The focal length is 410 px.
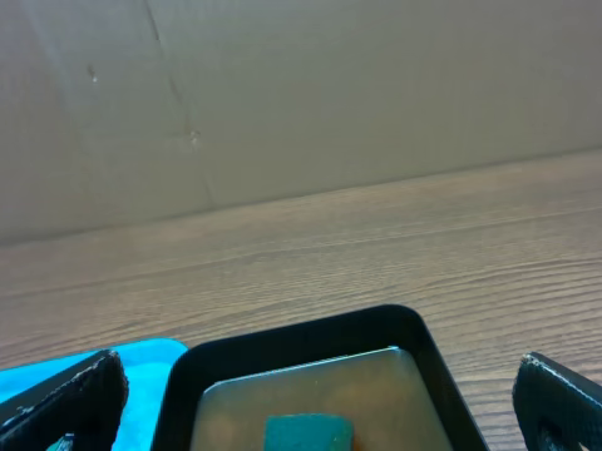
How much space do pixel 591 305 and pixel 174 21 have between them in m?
0.552

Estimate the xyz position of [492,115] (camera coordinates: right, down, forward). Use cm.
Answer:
(27.7, -15.9, 57.5)

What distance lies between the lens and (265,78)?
554 millimetres

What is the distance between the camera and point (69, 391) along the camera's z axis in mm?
77

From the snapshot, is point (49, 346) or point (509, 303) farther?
point (49, 346)

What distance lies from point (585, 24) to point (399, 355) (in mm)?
513

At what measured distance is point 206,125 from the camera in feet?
1.927

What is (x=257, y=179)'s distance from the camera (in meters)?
0.628

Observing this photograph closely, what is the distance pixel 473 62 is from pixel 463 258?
293 millimetres

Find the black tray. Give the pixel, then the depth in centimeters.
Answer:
(296, 341), 31.9 centimeters

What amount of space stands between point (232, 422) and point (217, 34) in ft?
1.503

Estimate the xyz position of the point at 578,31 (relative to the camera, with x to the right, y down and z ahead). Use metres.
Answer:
(0.369, -0.257, 0.519)

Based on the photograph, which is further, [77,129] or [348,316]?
[77,129]

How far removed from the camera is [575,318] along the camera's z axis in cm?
31.6

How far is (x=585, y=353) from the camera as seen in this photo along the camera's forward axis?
28.5cm

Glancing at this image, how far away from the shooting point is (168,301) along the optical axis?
453mm

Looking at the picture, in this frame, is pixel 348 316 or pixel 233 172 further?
pixel 233 172

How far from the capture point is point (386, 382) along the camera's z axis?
29.5cm
